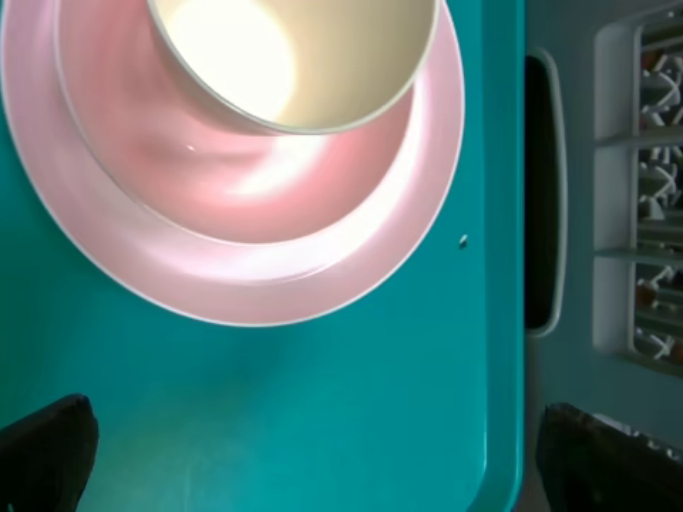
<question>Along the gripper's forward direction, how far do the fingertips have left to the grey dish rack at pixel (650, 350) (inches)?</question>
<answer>roughly 4.1 inches</answer>
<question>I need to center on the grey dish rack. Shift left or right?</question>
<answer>right</answer>
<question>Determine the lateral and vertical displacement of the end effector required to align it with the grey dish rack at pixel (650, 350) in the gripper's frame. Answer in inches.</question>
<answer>right: 6.2 inches and down: 2.4 inches</answer>
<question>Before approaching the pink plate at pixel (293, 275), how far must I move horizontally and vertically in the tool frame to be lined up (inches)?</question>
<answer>left: 0.4 inches and down: 1.1 inches</answer>
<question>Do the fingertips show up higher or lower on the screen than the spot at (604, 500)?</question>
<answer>higher</answer>
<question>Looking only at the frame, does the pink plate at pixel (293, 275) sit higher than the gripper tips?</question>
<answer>yes</answer>
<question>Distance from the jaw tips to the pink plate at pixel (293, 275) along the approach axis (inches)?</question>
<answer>roughly 4.6 inches</answer>
